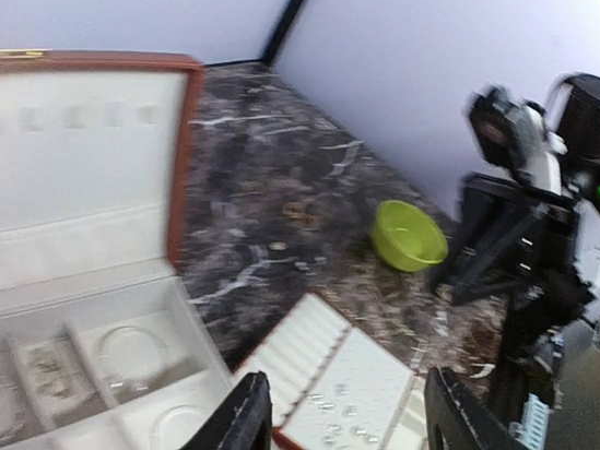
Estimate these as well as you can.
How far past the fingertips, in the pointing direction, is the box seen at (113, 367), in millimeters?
About 98 millimeters

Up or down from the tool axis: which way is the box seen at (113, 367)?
Down

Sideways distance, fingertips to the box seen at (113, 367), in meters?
Left by 0.19 meters

